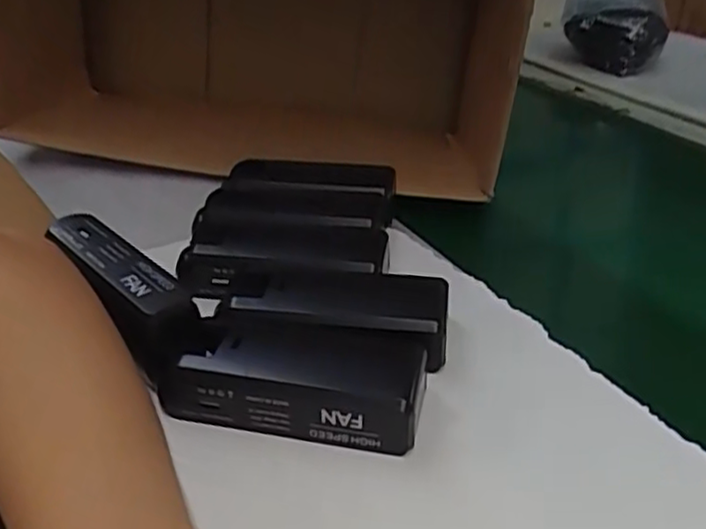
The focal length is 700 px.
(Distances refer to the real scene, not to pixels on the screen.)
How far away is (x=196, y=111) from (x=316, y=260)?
476 millimetres

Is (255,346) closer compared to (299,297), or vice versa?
(255,346)

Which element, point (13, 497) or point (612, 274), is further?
point (612, 274)

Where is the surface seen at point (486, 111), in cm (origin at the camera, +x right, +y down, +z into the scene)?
(9.1, -10.4, 47.2)

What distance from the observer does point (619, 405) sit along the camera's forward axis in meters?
0.281

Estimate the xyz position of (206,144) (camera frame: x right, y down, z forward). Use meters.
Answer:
(-0.176, -0.145, 0.840)

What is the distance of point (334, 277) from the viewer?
34.8 centimetres

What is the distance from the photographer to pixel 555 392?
294 millimetres

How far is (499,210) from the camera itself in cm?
110.7

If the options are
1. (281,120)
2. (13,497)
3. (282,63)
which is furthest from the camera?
(281,120)

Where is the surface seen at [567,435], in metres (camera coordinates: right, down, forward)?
(0.083, 0.066, 0.270)

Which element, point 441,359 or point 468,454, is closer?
point 468,454

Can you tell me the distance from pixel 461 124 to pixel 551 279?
74.0 centimetres

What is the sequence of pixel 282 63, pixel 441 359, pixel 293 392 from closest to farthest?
pixel 293 392 < pixel 441 359 < pixel 282 63

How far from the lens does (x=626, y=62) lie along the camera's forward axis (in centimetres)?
69.4

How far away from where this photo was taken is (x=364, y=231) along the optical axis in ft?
1.207

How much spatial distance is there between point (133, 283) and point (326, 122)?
0.352 m

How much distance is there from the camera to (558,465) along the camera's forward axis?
26.1 centimetres

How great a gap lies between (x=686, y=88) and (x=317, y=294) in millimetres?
567

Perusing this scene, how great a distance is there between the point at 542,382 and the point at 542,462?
0.044m

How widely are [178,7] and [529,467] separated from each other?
613 mm

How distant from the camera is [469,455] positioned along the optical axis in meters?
0.274

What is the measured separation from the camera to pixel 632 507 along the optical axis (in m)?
0.240
